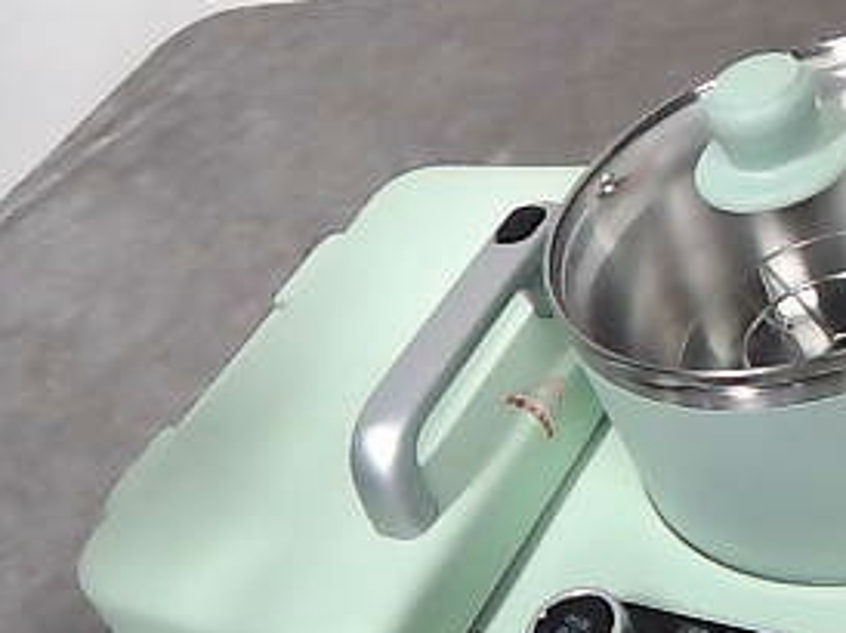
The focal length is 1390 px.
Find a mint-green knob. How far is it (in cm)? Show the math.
Pixel: (785, 140)
Endpoints: (778, 54), (778, 208)
Size in pixels = 208 - 54 = 154 px
Actual size: about 4.2 cm
Distance from the camera = focal length * actual size / size in pixels = 1390 * 4.2 / 154 = 37.9 cm
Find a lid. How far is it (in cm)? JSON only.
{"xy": [819, 217], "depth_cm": 42.0}
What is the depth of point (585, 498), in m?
0.490
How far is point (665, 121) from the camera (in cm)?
45.9
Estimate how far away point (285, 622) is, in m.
0.465
